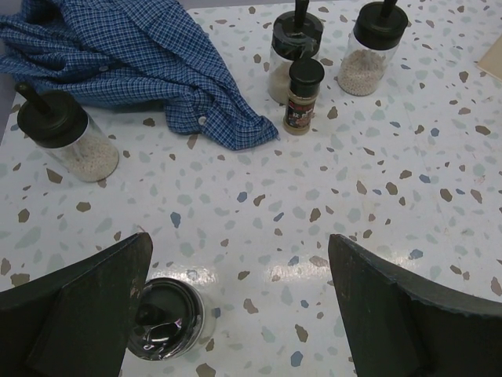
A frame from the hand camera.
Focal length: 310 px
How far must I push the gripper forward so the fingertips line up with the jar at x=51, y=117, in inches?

7.5 in

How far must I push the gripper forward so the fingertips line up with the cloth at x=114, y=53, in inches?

13.2 in

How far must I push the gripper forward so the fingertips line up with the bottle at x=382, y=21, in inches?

12.7 in

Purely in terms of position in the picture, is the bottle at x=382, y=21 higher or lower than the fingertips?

higher

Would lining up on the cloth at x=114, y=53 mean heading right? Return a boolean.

false

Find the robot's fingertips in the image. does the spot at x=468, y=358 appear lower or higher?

lower

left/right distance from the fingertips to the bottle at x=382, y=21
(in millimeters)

166 mm to the right

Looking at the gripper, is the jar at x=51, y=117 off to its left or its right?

left

